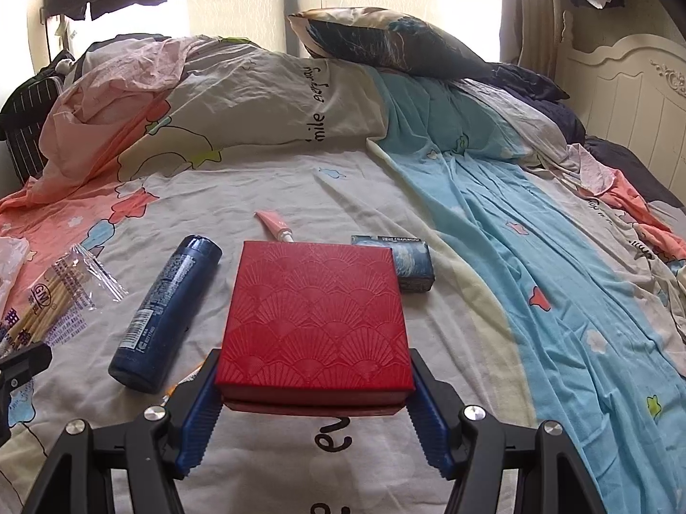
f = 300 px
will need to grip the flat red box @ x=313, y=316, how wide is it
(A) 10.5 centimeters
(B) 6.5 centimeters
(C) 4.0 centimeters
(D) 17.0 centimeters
B
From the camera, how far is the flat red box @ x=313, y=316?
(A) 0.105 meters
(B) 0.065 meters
A
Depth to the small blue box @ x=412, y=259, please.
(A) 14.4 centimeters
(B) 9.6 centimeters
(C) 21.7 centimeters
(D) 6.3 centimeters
C
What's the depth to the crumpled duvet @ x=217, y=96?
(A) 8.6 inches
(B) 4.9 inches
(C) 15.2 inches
C
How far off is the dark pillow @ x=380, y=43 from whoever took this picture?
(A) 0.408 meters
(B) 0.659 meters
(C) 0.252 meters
A
